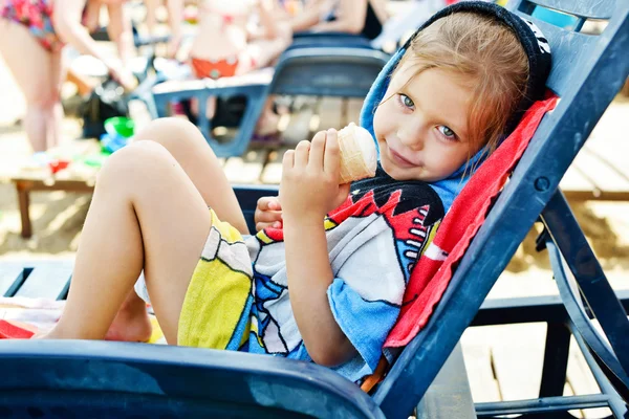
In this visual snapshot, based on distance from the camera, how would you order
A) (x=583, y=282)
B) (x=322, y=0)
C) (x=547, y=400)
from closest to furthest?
1. (x=583, y=282)
2. (x=547, y=400)
3. (x=322, y=0)

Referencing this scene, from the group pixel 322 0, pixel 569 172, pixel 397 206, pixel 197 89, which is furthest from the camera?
pixel 322 0

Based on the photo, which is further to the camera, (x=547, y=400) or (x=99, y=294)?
(x=547, y=400)

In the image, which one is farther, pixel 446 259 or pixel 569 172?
pixel 569 172

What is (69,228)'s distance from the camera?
12.8ft

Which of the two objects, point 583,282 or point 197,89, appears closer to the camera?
point 583,282

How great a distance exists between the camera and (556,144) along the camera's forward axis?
914mm

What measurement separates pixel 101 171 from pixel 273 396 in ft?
2.17

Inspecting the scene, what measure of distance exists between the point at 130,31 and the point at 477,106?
15.6ft

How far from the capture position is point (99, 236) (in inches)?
52.2

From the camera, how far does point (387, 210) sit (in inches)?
51.3

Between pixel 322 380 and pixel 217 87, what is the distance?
3.50m

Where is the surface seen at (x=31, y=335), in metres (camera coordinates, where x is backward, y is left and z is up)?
(-1.48, 0.66, -0.29)

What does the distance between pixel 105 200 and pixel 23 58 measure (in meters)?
3.24

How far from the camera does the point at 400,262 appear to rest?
1219mm

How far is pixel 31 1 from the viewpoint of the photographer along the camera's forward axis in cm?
386

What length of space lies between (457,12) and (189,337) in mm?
917

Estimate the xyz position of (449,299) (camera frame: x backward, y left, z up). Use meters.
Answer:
(-0.99, -0.21, -0.14)

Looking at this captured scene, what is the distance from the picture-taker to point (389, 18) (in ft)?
19.4

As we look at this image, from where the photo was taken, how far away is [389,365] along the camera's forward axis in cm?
119

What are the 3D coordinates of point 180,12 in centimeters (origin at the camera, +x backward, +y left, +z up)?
(-532, 112, 165)

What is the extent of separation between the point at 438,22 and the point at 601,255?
2.59 meters

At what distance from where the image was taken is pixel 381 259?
1.23 m
